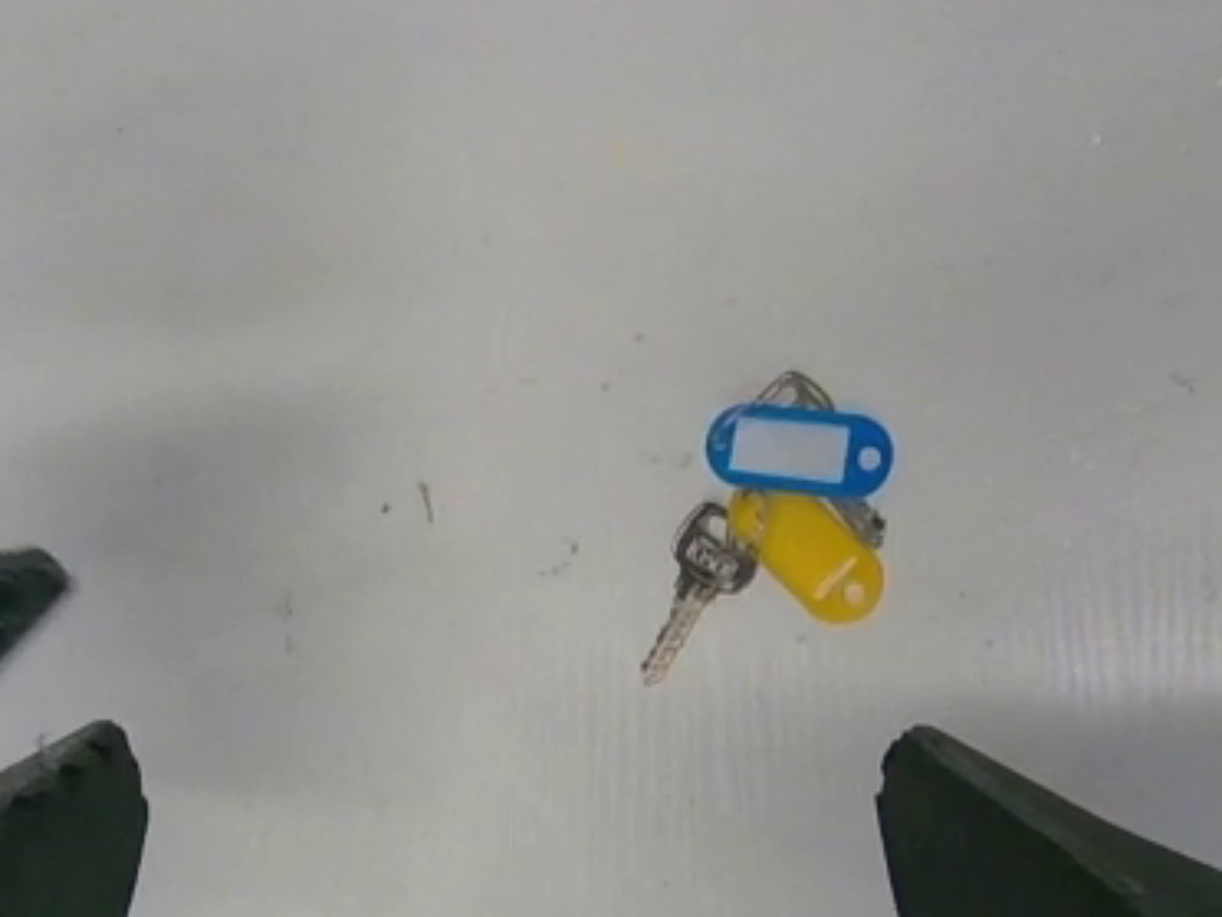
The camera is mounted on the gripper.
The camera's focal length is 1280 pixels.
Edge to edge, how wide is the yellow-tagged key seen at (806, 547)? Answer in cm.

2.2 cm

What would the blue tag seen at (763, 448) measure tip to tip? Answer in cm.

4.9 cm

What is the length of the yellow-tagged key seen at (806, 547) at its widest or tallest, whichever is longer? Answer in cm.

4.4 cm

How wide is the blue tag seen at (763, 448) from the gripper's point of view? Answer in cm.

2.1 cm

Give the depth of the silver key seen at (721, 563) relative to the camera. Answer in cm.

34.7 cm

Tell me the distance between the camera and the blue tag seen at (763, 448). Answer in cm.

33.6 cm

